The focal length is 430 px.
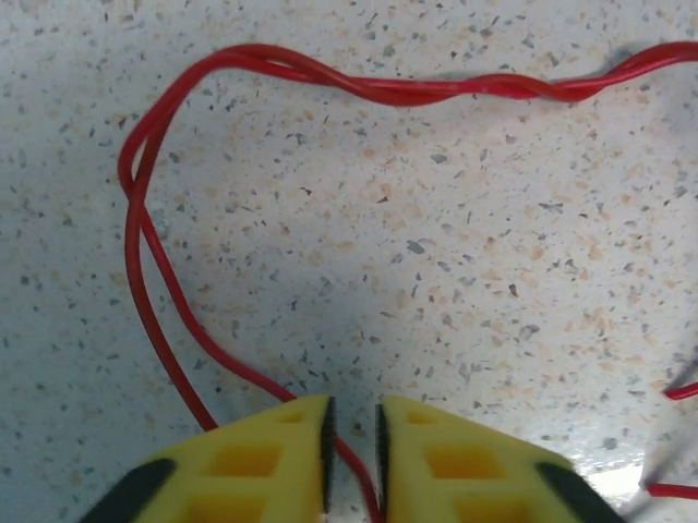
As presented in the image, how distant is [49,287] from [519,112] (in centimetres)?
14.2

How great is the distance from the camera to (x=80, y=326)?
0.117 meters

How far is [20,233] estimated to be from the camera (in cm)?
11.9

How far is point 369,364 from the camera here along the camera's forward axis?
0.378 ft

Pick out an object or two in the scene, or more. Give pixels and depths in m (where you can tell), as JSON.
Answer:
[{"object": "speckled table", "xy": [436, 272], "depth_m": 0.117}, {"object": "red cable", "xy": [414, 89]}]

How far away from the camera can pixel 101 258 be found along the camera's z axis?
0.388 ft

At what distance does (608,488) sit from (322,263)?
9.8 cm

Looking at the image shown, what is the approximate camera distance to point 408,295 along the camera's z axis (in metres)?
0.117

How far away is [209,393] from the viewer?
0.115m

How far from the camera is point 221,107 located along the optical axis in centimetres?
12.2

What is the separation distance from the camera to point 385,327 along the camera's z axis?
0.116 m

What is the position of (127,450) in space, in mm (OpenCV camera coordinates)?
(-60, 51, 114)

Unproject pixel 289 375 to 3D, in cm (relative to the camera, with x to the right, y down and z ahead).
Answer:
(-1.6, 3.1, 11.5)

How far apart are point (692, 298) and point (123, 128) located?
0.167m

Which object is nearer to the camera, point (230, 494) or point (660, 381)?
point (230, 494)

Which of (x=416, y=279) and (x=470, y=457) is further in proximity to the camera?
(x=416, y=279)

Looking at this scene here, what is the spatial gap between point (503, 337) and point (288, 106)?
0.089 metres
